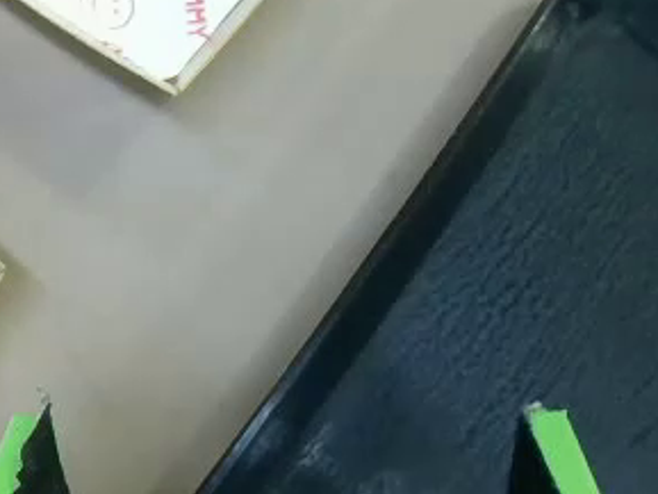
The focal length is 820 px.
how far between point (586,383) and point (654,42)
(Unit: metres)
0.128 m
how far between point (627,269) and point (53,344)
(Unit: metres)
0.189 m
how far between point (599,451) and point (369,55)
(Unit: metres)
0.153 m
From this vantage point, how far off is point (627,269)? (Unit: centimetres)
27.3 cm
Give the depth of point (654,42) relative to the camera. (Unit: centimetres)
28.7 cm
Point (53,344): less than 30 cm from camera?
yes
